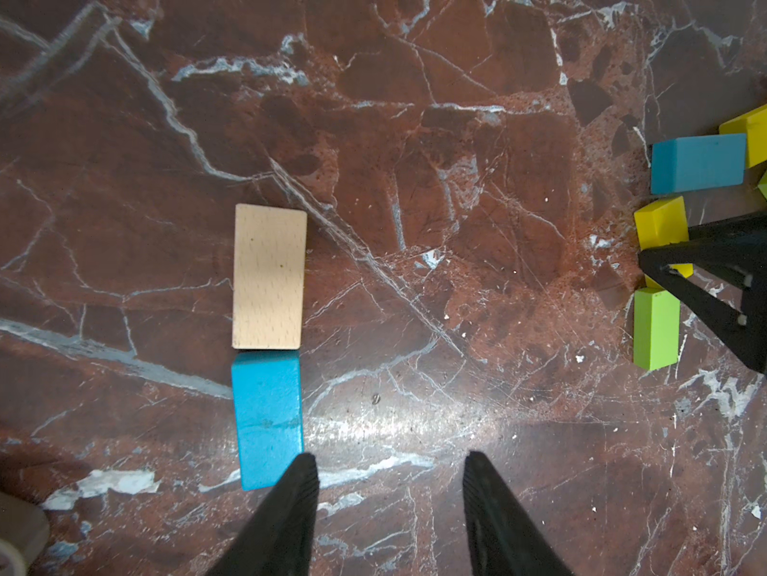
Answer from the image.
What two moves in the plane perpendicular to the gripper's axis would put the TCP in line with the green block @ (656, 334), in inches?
Right 6.9 in / down 1.3 in
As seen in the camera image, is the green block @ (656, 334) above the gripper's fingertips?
Yes
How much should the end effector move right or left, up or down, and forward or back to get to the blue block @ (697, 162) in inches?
Right 7.4 in / up 2.5 in / forward 5.7 in
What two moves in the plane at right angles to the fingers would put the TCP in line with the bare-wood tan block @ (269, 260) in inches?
Left 2.1 in / up 1.3 in
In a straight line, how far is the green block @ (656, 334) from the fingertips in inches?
8.3 in
